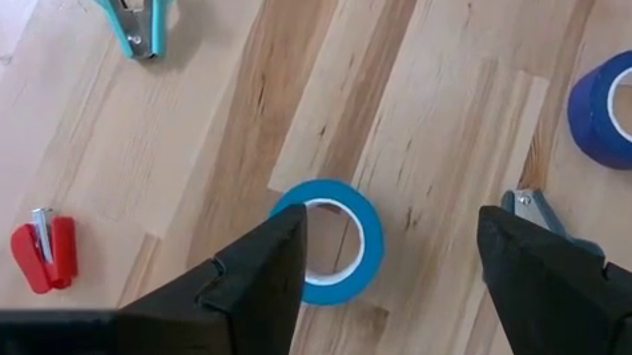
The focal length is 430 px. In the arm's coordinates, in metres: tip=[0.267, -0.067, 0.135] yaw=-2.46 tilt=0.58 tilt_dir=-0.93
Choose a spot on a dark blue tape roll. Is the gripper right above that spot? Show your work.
Dark blue tape roll: at (616, 152)
Going straight down, the gripper lands at: (371, 246)
Offset right in the image ≈ 0.126 m
Offset up in the image ≈ 0.047 m
Image right, in the arm's axes = (cos(yaw), sin(yaw)) = (cos(-2.46), sin(-2.46)) = (-0.777, -0.630)
Image up, in the arm's axes = (-sin(yaw), cos(yaw)) = (0.630, -0.777)
Move = offset right * image right + offset up * image up = 0.126 * (-0.777, -0.630) + 0.047 * (0.630, -0.777) = (-0.068, -0.116) m
Target = tip + move = (0.267, -0.067) + (-0.068, -0.116) = (0.199, -0.183) m
Distance to move = sqrt((-0.068)^2 + (-0.116)^2) = 0.134 m
Lined up (within 0.02 m)? 0.134 >= 0.02, so no
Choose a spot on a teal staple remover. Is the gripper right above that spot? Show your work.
Teal staple remover: at (137, 23)
Going straight down, the gripper lands at: (371, 246)
Offset right in the image ≈ -0.134 m
Offset up in the image ≈ 0.127 m
Image right, in the arm's axes = (cos(yaw), sin(yaw)) = (cos(-2.46), sin(-2.46)) = (-0.777, -0.630)
Image up, in the arm's axes = (-sin(yaw), cos(yaw)) = (0.630, -0.777)
Move = offset right * image right + offset up * image up = -0.134 * (-0.777, -0.630) + 0.127 * (0.630, -0.777) = (0.184, -0.014) m
Target = tip + move = (0.267, -0.067) + (0.184, -0.014) = (0.451, -0.081) m
Distance to move = sqrt(0.184^2 + (-0.014)^2) = 0.185 m
Lined up (within 0.02 m)? 0.185 >= 0.02, so no
